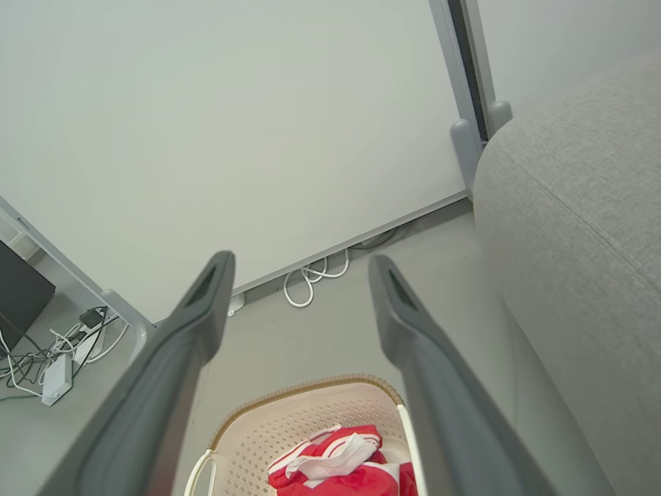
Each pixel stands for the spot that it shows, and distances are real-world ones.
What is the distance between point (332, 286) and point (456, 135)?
1.454 ft

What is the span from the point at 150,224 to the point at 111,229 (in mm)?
95

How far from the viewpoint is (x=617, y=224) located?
0.246 m

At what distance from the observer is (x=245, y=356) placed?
31.39 inches

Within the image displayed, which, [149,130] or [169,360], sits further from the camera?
[149,130]

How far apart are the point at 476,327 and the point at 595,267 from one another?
391 millimetres

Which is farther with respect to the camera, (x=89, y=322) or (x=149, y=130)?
(x=89, y=322)

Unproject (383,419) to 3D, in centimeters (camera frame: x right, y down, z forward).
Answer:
(7.2, 23.9, 47.0)

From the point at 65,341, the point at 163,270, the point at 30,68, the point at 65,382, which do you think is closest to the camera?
the point at 30,68

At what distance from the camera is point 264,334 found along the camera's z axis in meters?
0.829

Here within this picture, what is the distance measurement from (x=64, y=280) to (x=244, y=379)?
72.22 inches

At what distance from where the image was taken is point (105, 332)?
47.12 inches

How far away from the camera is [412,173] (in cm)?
74.9

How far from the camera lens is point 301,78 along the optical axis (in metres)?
0.612

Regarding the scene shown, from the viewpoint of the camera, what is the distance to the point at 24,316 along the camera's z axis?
162.1 centimetres

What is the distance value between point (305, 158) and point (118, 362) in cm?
89.3

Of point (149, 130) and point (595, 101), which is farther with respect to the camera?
point (149, 130)

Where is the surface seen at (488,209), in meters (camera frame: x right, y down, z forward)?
(0.188, -0.046, 0.416)

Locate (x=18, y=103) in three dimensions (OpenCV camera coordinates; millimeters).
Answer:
(-599, -279, 575)

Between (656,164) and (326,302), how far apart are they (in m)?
0.657

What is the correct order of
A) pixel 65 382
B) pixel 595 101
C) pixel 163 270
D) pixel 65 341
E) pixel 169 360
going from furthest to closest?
1. pixel 65 341
2. pixel 65 382
3. pixel 163 270
4. pixel 595 101
5. pixel 169 360

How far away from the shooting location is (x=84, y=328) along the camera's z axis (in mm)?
1235

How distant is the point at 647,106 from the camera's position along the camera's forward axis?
294mm
